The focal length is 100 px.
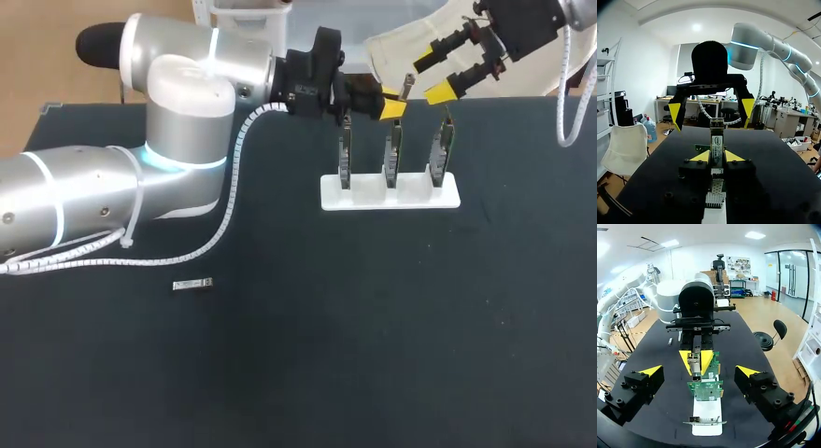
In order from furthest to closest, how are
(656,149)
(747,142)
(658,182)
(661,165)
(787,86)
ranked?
(787,86), (747,142), (656,149), (661,165), (658,182)

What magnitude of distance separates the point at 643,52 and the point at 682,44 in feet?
5.161

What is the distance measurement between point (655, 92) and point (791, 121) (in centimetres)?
342.2

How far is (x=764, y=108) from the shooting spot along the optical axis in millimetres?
2375

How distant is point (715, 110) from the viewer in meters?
2.410

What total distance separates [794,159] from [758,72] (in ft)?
9.749

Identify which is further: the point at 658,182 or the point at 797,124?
the point at 797,124

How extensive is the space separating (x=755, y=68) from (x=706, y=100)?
5.930 ft

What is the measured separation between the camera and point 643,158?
0.740 m

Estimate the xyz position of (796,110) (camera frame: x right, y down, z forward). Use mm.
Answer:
(2536, -67, 2041)

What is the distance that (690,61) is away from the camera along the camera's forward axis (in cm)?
283.9

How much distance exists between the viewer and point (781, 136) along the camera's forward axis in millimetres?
1512

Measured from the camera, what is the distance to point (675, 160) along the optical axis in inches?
13.04

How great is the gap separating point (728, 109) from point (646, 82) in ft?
7.220

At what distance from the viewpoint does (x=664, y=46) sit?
239.9 cm

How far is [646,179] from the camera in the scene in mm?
205

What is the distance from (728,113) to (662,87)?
2173 millimetres

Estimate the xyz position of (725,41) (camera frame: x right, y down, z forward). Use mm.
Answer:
(448, -2176, 2441)

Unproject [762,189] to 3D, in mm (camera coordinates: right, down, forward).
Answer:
(154, 231, 188)

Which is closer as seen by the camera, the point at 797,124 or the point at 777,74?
the point at 797,124

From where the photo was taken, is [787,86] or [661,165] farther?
[787,86]

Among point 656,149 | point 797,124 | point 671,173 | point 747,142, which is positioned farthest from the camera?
point 797,124

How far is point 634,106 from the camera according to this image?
5.669 feet
